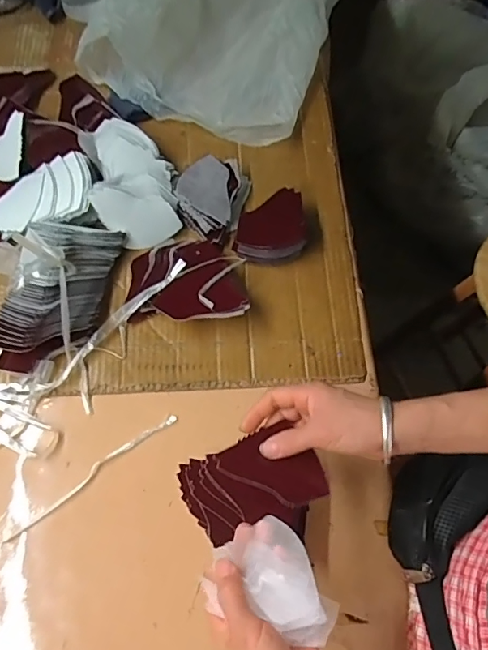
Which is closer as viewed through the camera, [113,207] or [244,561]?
[244,561]

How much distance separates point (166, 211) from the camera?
2.006 feet

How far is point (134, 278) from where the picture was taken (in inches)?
23.12

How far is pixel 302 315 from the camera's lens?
22.67 inches

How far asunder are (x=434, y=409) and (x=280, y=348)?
0.704 feet

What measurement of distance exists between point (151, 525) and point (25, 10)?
807 mm

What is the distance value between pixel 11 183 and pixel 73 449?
35.7 cm

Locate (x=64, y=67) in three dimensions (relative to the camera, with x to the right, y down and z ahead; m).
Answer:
(-0.269, -0.381, 0.747)

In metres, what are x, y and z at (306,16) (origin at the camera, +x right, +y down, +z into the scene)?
(0.095, -0.462, 0.759)

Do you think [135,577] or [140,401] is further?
[140,401]

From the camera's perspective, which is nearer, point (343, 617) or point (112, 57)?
point (343, 617)

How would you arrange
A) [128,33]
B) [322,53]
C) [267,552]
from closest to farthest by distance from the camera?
[267,552] → [128,33] → [322,53]

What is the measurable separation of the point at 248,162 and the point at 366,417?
0.448 meters

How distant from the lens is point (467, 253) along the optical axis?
5.259 feet

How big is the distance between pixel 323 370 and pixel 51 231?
350mm

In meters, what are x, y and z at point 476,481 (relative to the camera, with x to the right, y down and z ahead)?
(0.207, 0.140, 0.412)

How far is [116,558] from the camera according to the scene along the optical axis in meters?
0.458

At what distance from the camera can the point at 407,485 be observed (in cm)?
46.4

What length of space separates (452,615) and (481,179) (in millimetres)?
1338

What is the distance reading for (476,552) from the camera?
1.216 ft

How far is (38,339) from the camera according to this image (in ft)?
1.693

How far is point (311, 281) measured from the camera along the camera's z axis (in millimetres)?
593

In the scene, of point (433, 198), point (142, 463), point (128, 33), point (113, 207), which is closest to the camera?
point (142, 463)
